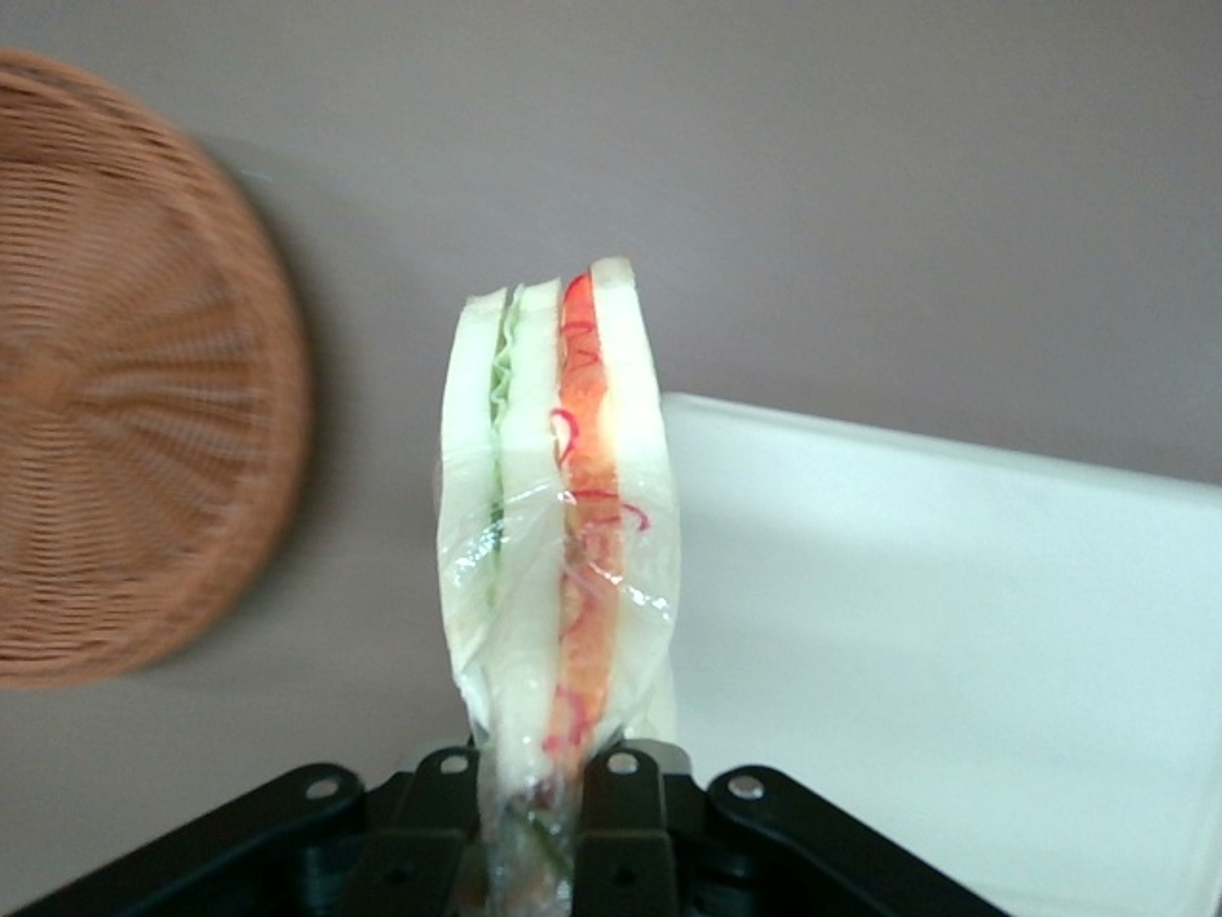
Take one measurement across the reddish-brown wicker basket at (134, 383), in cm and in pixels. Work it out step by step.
True size ≈ 24.6 cm
Edge pixels: (157, 119), (157, 660)
Size in pixels = 660 - 119 = 541 px
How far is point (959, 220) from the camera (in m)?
0.374
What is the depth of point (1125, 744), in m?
0.407
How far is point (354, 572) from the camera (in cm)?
39.9
